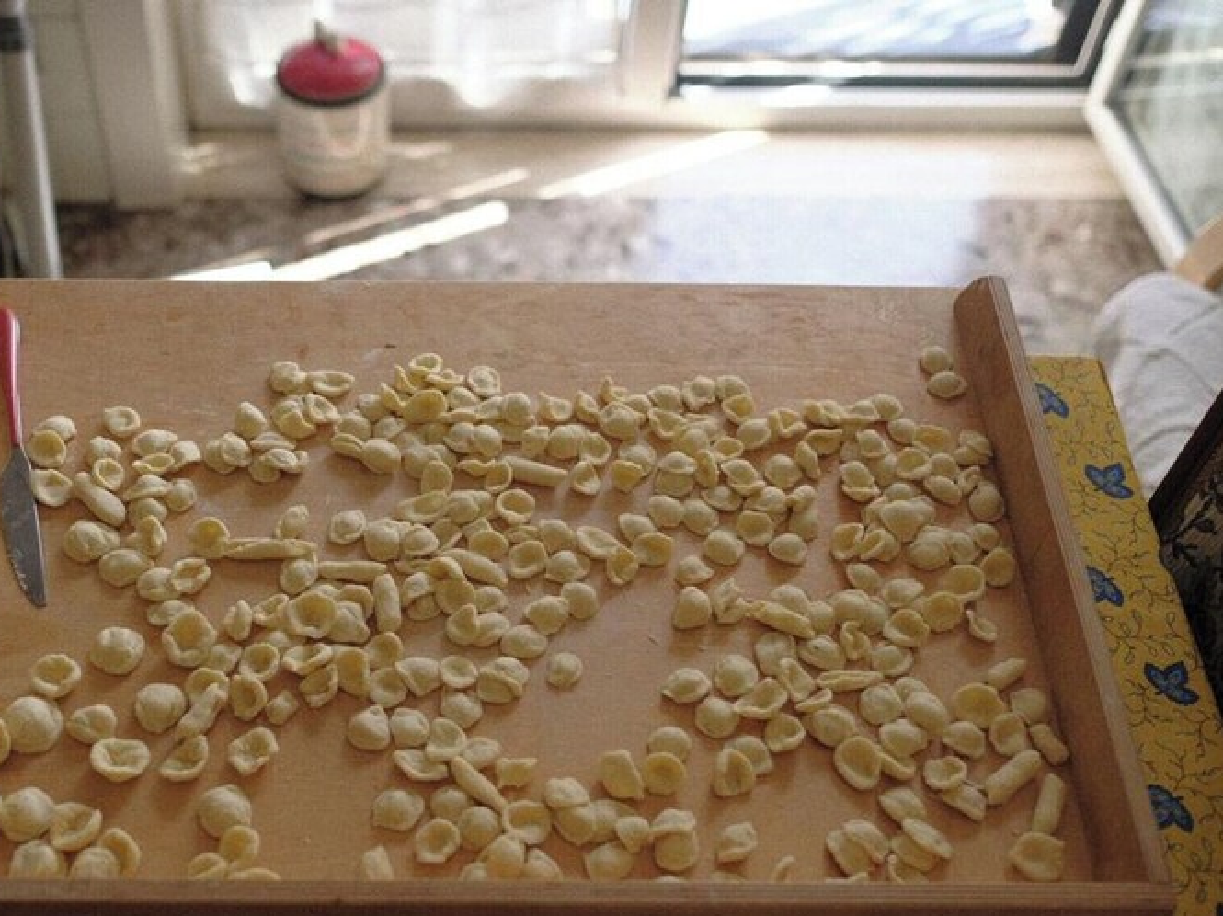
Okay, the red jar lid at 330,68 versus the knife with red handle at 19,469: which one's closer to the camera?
knife with red handle
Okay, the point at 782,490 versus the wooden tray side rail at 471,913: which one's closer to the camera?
wooden tray side rail at 471,913
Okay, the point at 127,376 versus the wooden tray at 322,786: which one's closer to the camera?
wooden tray at 322,786
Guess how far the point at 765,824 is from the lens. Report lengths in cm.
107.3
